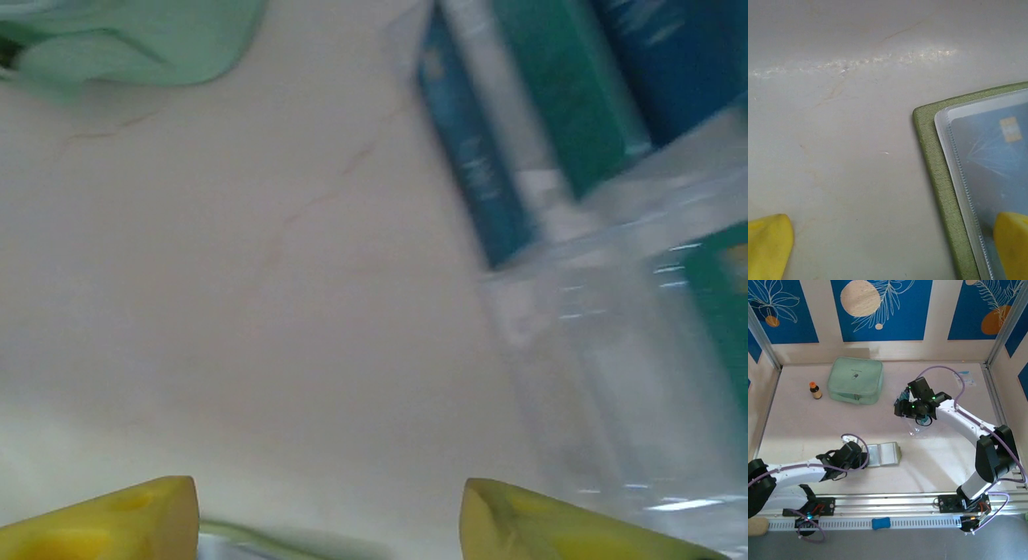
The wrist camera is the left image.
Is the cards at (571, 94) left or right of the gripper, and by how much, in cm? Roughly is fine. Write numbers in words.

Seven centimetres to the right

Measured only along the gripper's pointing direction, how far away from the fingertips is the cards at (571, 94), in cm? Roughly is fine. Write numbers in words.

Nine centimetres

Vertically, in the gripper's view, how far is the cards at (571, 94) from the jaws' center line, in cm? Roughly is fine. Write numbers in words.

Six centimetres up

